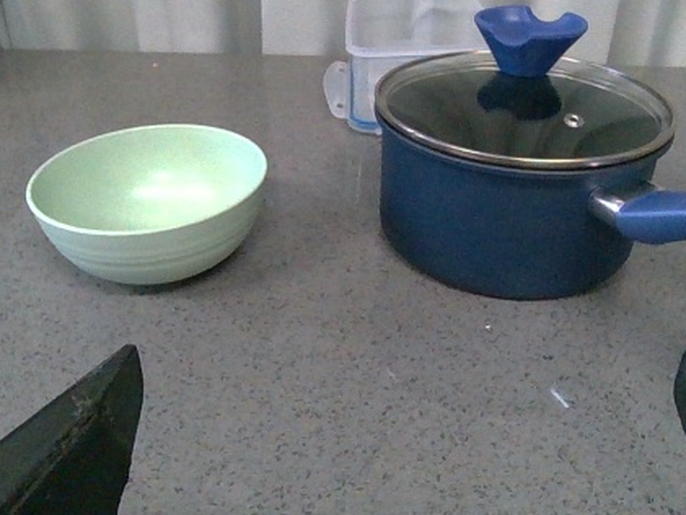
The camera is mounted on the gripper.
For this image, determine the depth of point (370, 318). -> 34.5 centimeters
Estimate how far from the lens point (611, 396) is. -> 30.0 centimeters
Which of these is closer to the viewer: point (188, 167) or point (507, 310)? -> Point (507, 310)
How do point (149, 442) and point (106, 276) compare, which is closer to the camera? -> Point (149, 442)
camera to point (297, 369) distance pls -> 31.4 centimeters
